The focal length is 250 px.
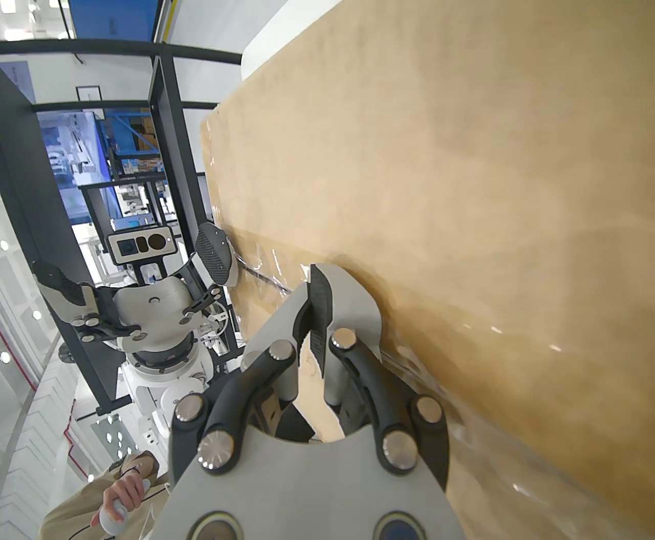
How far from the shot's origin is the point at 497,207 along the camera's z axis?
61 mm

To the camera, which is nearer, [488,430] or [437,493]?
[437,493]

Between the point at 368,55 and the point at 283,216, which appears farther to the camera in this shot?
the point at 283,216

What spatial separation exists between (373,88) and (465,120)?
34 mm

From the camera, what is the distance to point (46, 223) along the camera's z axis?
1.679ft

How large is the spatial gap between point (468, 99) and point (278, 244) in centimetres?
12.7

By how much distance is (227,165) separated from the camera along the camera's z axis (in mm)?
191

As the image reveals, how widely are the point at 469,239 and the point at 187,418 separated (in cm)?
9.3

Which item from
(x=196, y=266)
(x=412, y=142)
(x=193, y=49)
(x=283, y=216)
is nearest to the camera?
(x=412, y=142)

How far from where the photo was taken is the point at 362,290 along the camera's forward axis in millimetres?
102

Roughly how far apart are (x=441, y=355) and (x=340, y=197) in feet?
0.242

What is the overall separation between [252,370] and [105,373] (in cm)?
76.3

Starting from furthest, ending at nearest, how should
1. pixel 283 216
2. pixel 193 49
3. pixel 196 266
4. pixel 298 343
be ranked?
pixel 193 49
pixel 196 266
pixel 283 216
pixel 298 343

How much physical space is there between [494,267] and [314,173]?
83 millimetres

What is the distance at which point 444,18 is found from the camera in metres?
0.055

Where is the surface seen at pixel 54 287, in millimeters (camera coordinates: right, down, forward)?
(-165, 6, 147)

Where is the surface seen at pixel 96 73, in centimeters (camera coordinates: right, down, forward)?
(-247.5, -227.2, 245.7)

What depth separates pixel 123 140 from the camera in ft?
8.005

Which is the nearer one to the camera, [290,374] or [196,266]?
[290,374]

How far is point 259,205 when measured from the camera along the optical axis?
168 mm

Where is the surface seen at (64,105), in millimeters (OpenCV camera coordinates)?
(-722, -489, 625)

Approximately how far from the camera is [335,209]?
0.364ft

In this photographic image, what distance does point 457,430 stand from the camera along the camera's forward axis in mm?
92
